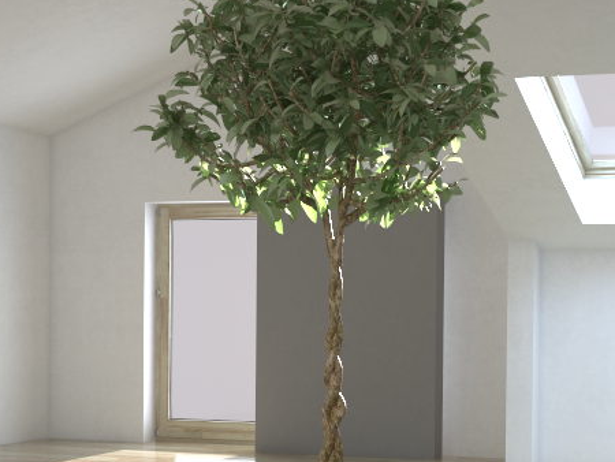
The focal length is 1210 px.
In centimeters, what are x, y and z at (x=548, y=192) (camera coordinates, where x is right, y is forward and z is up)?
(159, 799, 27)

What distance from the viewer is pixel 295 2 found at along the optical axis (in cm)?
266

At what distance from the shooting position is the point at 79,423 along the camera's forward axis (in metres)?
11.5

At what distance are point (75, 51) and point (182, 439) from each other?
11.5ft

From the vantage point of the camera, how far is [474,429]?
9836 millimetres

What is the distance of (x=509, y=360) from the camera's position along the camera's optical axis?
28.6 feet

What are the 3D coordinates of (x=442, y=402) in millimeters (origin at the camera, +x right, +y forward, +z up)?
(1083, 9826, -1395)

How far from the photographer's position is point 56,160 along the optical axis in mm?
11789

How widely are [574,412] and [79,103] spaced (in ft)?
17.3

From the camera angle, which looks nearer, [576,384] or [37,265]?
[576,384]

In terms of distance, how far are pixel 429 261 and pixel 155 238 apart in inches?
113

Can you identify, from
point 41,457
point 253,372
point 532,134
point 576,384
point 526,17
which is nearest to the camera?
point 526,17

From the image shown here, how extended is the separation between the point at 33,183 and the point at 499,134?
18.0 feet

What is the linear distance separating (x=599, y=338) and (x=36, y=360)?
17.7ft

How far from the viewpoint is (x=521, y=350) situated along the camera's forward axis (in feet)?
28.5

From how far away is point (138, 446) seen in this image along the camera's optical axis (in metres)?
10.8

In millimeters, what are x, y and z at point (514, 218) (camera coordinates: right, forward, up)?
(1438, 8440, 100)

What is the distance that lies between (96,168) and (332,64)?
9.27 meters

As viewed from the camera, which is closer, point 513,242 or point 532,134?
point 532,134

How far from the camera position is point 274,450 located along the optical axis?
10271 millimetres

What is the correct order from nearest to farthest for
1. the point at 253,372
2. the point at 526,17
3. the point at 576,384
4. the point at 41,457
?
the point at 526,17, the point at 576,384, the point at 41,457, the point at 253,372

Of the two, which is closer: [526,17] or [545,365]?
[526,17]

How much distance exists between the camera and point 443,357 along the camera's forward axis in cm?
1000
